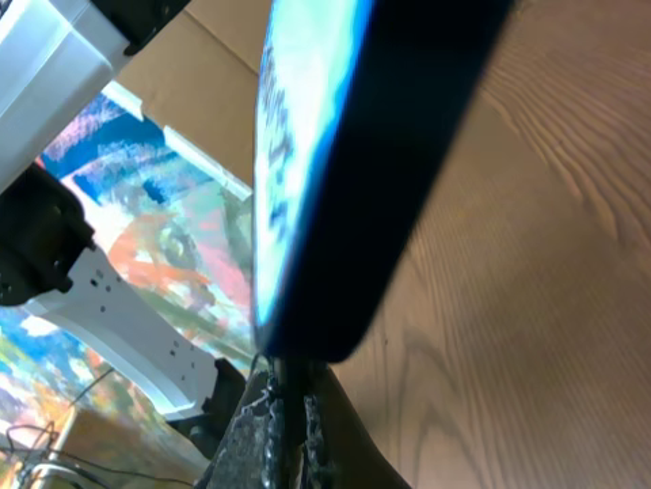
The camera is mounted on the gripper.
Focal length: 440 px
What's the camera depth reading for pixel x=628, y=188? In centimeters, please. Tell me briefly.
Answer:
The camera sees pixel x=628, y=188 at a depth of 42.2 centimeters.
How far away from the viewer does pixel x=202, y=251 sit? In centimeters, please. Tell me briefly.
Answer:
From the lens, pixel x=202, y=251 is about 107.2 centimeters away.
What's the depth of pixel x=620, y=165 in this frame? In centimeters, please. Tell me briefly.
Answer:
The range from the camera to pixel x=620, y=165 is 44.3 centimeters.
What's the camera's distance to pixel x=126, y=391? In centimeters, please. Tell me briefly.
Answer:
Relative to the camera, pixel x=126, y=391 sits at a depth of 136.6 centimeters.
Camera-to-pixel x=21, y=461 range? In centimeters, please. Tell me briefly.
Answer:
The depth of pixel x=21, y=461 is 146.8 centimeters.
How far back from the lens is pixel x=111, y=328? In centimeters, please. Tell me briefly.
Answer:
Pixel x=111, y=328 appears at a camera distance of 37.3 centimeters.
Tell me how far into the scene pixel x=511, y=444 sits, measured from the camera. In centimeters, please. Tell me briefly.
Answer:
The depth of pixel x=511, y=444 is 36.3 centimeters.
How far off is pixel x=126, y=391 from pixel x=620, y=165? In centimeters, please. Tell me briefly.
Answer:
A straight line from pixel x=620, y=165 to pixel x=126, y=391 would be 141.7 centimeters long.
